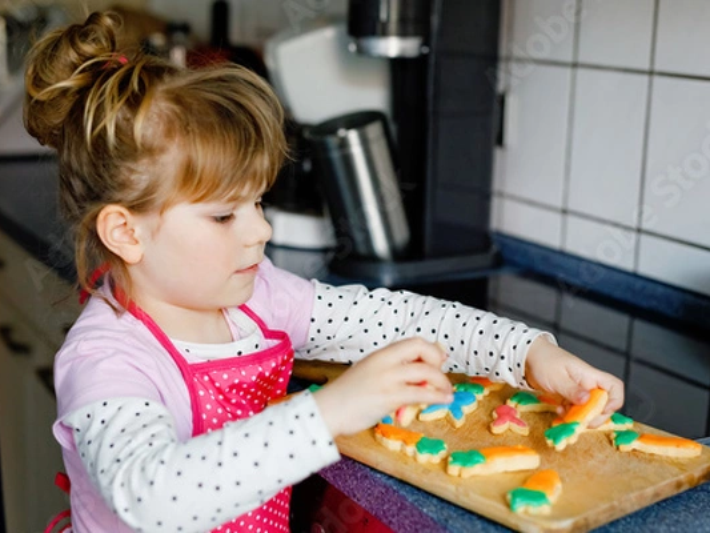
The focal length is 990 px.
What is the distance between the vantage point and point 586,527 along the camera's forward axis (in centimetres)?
72

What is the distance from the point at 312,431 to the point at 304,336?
1.12 feet

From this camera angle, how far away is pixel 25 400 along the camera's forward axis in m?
1.82

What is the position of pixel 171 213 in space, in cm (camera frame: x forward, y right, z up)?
(84, -16, 4)

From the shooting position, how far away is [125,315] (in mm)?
886

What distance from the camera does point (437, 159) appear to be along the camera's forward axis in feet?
4.90

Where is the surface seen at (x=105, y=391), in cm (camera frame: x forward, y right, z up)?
(77, -19, -10)

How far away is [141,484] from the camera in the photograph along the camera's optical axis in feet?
2.28

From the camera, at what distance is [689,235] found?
1299 mm

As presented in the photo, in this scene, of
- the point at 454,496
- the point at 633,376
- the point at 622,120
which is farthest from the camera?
the point at 622,120

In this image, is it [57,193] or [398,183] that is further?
[398,183]

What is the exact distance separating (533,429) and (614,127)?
0.64 meters

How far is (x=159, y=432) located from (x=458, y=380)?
1.20ft

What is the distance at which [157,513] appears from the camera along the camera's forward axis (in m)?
0.69

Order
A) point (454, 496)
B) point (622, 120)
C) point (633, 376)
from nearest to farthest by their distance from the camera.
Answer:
point (454, 496)
point (633, 376)
point (622, 120)

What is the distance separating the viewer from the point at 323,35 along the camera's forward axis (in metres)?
1.58

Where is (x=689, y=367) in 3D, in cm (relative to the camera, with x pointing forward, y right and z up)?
(118, 40, -12)

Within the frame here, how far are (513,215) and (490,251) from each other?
0.07m

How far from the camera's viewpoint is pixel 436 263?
150cm

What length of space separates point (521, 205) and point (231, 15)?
1159 mm

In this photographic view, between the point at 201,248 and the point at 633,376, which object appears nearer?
the point at 201,248

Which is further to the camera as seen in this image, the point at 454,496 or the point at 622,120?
the point at 622,120

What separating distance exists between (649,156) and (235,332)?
656 millimetres
